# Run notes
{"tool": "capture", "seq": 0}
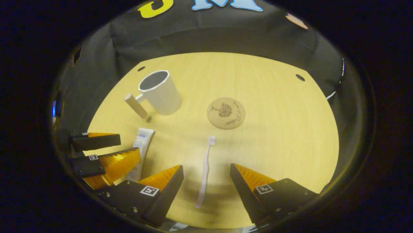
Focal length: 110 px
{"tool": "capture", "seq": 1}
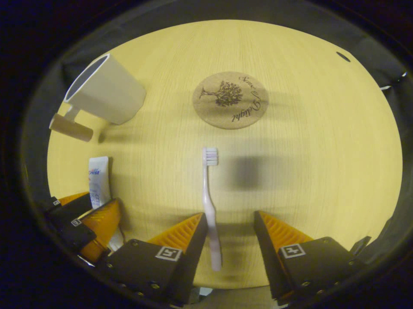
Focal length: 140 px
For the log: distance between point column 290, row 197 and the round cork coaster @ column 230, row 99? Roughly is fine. 0.16 m
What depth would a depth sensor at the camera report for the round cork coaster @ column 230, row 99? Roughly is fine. 0.17 m
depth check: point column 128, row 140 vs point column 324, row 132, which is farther point column 128, row 140
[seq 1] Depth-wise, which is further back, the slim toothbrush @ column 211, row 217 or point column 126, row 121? point column 126, row 121
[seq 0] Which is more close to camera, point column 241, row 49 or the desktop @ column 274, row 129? the desktop @ column 274, row 129
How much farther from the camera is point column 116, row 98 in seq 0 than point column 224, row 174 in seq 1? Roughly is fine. 0.29 m
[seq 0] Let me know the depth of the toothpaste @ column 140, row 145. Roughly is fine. 0.22 m
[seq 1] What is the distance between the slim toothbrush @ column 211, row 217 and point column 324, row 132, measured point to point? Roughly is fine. 0.19 m
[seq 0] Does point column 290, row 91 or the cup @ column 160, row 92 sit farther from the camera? point column 290, row 91
